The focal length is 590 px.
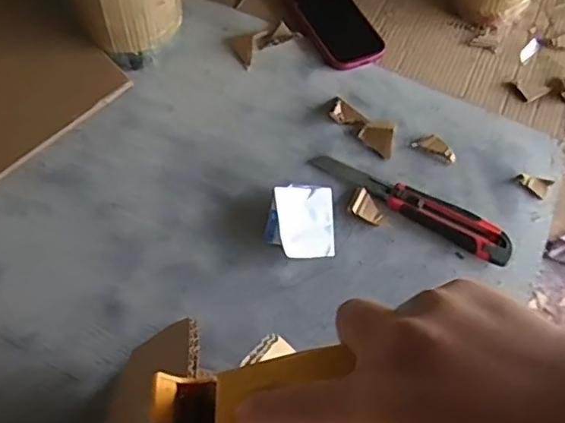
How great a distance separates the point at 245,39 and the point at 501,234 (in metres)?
0.38

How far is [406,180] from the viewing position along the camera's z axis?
65.0 centimetres

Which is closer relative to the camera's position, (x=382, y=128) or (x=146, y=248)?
(x=146, y=248)

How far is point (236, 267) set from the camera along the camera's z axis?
59.3cm

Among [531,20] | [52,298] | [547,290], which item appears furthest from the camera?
[547,290]

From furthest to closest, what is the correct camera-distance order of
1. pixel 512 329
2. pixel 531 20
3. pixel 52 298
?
pixel 531 20, pixel 52 298, pixel 512 329

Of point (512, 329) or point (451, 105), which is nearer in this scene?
point (512, 329)

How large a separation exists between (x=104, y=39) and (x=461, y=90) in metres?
0.43

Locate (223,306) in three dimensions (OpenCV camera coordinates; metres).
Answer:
(-0.058, 0.093, 0.575)

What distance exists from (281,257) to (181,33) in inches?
12.79

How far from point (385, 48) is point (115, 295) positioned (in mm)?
438

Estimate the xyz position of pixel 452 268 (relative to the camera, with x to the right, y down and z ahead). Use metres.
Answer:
(0.173, 0.058, 0.600)

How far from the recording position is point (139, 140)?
26.05 inches

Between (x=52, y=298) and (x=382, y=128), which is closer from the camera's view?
(x=52, y=298)

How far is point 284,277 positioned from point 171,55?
0.32 metres

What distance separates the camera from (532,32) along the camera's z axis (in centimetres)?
78.1

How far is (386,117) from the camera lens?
697mm

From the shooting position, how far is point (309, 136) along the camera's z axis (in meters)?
0.68

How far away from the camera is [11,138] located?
2.125 feet

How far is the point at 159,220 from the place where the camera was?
616mm

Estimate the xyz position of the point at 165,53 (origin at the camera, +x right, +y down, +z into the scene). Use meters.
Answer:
(-0.140, -0.189, 0.703)

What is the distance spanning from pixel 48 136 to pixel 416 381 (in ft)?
1.88

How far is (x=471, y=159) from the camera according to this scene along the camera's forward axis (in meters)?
0.67
